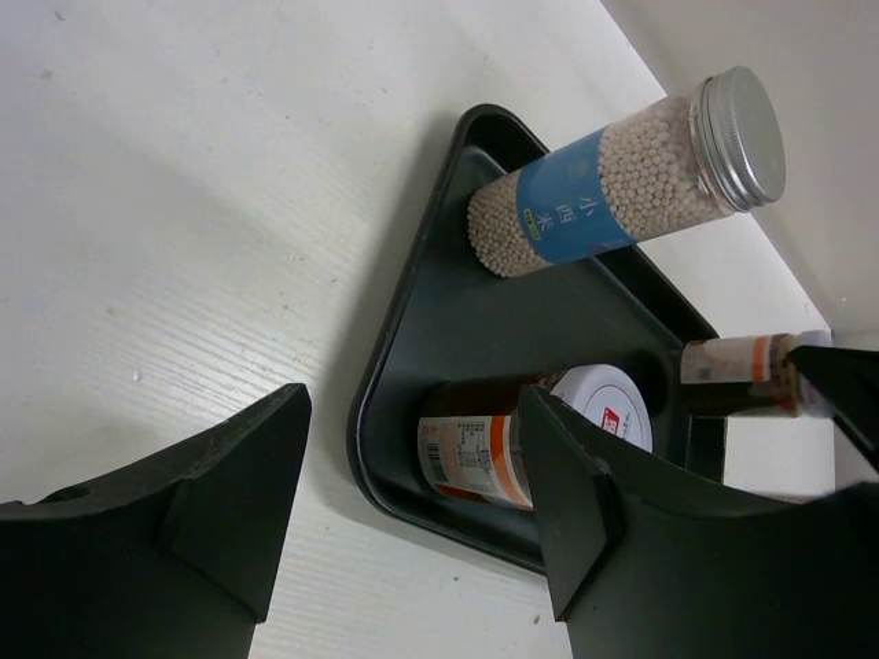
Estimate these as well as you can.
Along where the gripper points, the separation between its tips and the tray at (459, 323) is 4.5 in.
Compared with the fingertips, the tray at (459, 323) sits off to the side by 0.9 in right.
